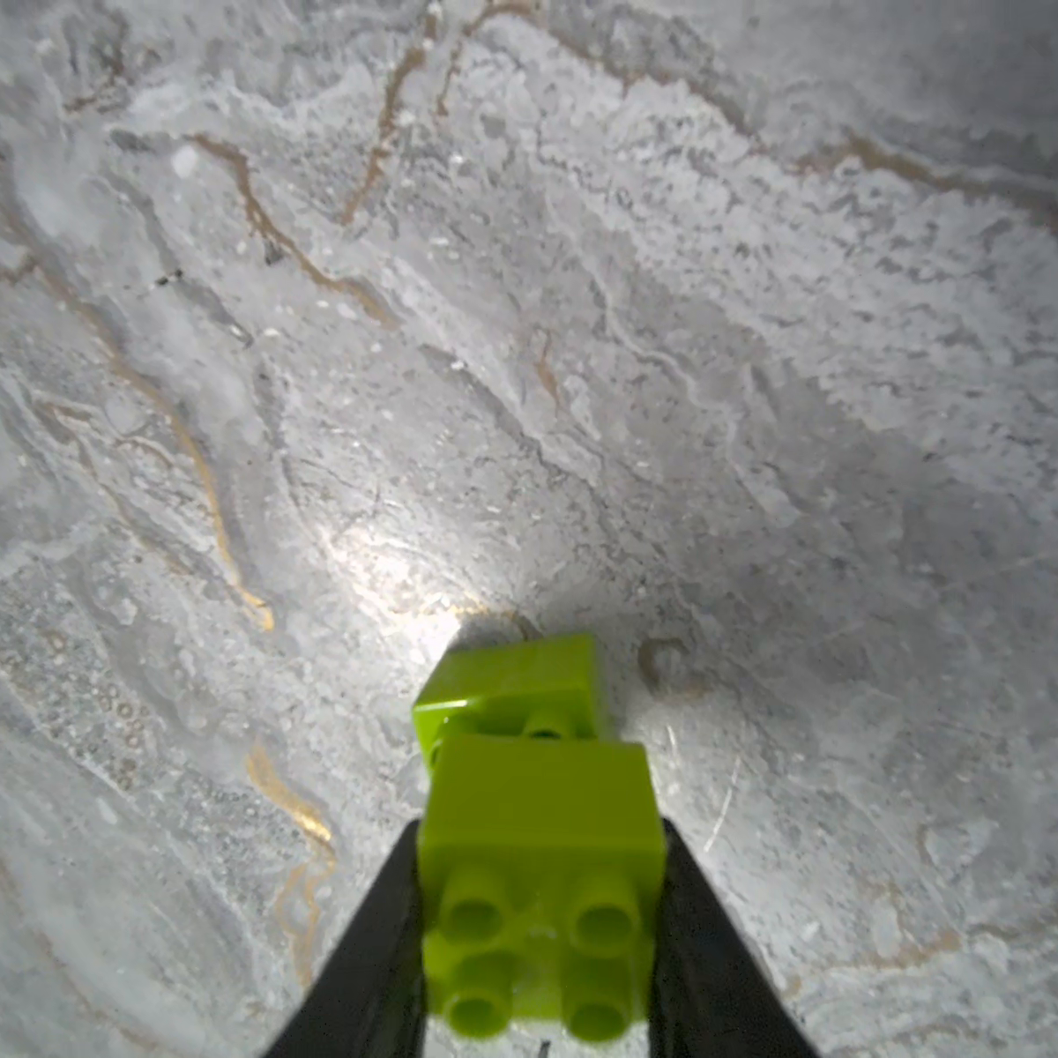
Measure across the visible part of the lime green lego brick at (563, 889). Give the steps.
Actual size ≈ 3.2 cm
Edges: (419, 883), (659, 893)
Size in pixels = sqrt((659 - 419)^2 + (893 - 883)^2) = 240 px
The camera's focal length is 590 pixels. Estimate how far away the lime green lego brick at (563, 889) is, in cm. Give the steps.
Distance = focal length * actual size / size in pixels = 590 * 3.2 / 240 = 7.9 cm
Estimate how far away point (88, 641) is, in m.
0.129
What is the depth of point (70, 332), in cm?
11.2
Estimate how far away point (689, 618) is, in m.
0.109
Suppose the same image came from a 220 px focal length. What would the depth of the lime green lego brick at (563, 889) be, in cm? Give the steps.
Distance = focal length * actual size / size in pixels = 220 * 3.2 / 240 = 2.9 cm
